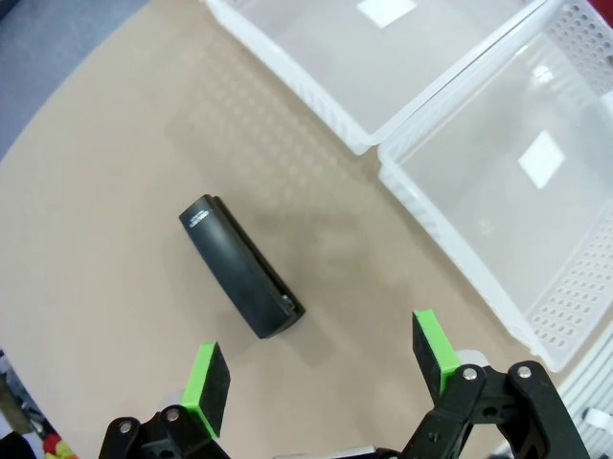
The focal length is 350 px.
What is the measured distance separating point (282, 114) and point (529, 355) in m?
0.317

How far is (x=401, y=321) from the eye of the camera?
0.900ft

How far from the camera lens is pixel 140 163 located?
11.12 inches

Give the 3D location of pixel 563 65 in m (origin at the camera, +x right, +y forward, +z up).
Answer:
(0.276, 0.270, 0.184)

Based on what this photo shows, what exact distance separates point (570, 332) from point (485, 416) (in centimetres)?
19.3

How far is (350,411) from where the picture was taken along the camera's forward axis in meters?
0.274

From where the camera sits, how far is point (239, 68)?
28.2cm

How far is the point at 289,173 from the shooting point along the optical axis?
0.915ft

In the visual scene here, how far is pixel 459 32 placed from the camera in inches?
10.77

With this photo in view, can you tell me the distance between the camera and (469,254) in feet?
0.662

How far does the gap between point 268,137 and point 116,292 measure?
0.194 meters

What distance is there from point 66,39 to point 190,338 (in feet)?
6.115

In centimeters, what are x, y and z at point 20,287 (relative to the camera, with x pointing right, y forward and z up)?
(-31.2, 28.2, -5.6)

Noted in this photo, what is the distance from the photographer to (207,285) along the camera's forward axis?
10.97 inches
